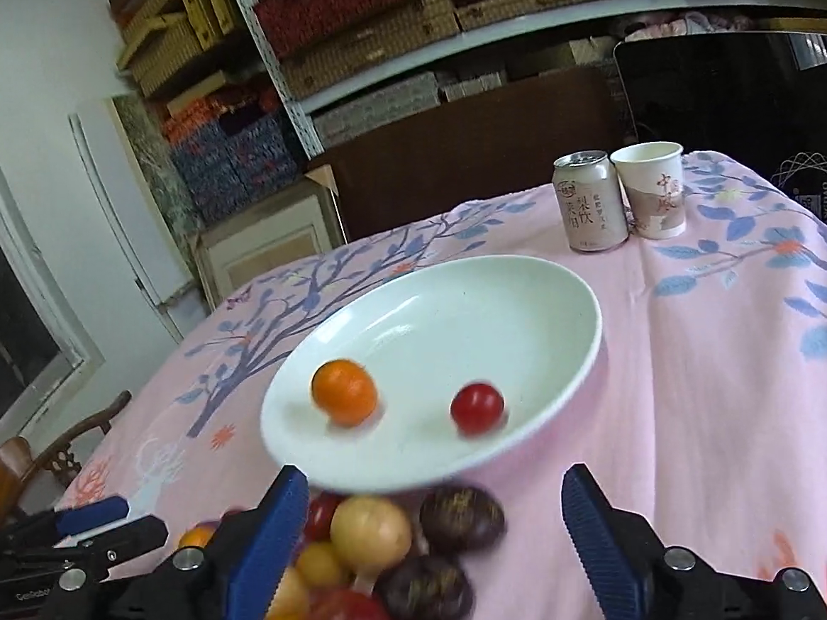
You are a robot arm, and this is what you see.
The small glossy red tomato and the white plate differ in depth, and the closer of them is the small glossy red tomato.
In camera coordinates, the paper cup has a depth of 34.4 centimeters.
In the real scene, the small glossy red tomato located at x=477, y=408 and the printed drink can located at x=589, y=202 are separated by 24.2 centimeters, point to point.
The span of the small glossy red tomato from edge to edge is 3.2 centimeters.
